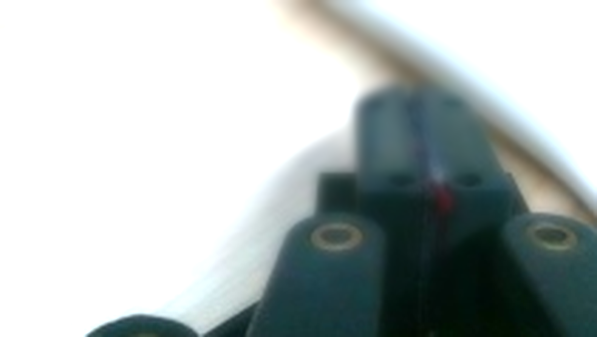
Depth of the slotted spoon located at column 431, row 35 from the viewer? Around 11.1 centimeters
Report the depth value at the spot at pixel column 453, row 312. Around 8.1 centimeters
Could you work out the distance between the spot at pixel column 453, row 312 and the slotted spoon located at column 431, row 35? Around 5.4 centimeters
